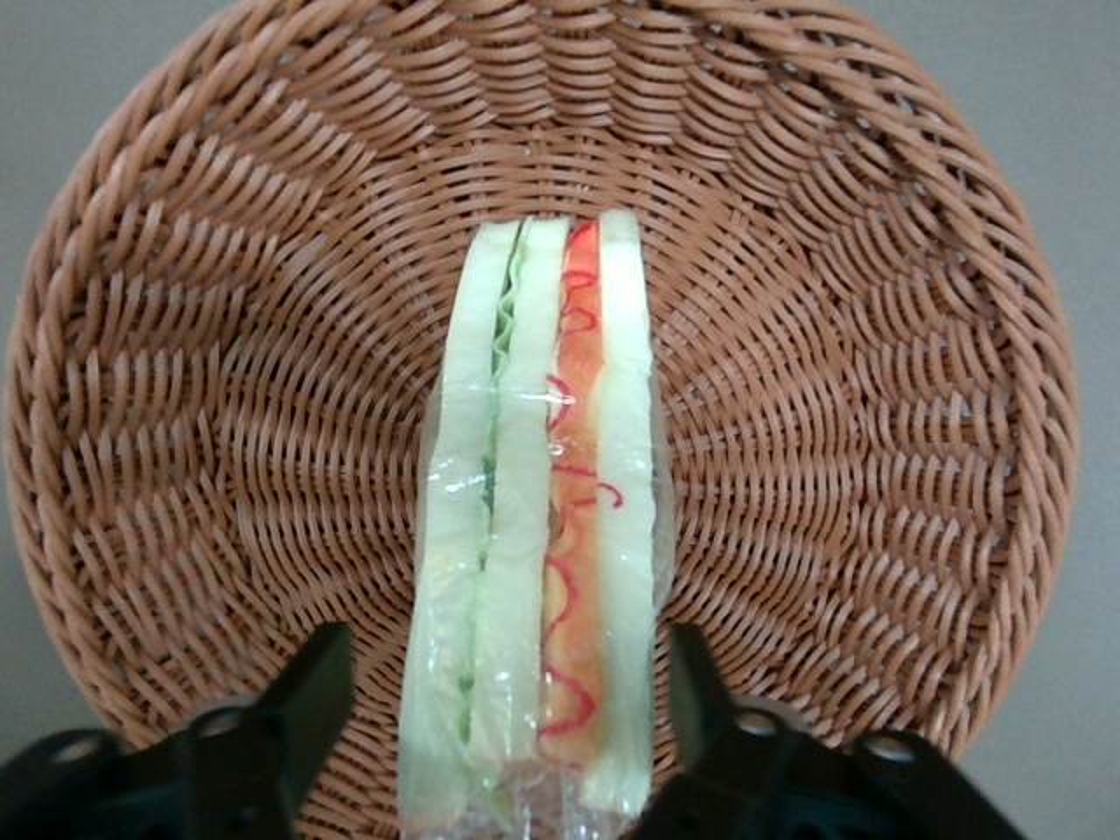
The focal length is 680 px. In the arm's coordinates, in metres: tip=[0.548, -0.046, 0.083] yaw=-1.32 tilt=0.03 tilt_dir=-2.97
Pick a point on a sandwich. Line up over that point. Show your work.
Sandwich: at (539, 525)
Going straight down, the gripper lands at: (514, 646)
Gap right in the picture ≈ 0.007 m
Gap up in the picture ≈ 0.036 m
Picture right, in the arm's axes = (cos(yaw), sin(yaw)) = (cos(-1.32), sin(-1.32)) = (0.248, -0.969)
Picture up, in the arm's axes = (-sin(yaw), cos(yaw)) = (0.969, 0.248)
Move = gap right · picture right + gap up · picture up = 0.007 · (0.248, -0.969) + 0.036 · (0.969, 0.248) = (0.037, 0.002) m
New position = tip + move = (0.548, -0.046) + (0.037, 0.002) = (0.585, -0.044) m
Length of the move = √(0.037² + 0.002²) = 0.037 m
Already lined up (within 0.02 m)? 0.037 ≥ 0.02, so no
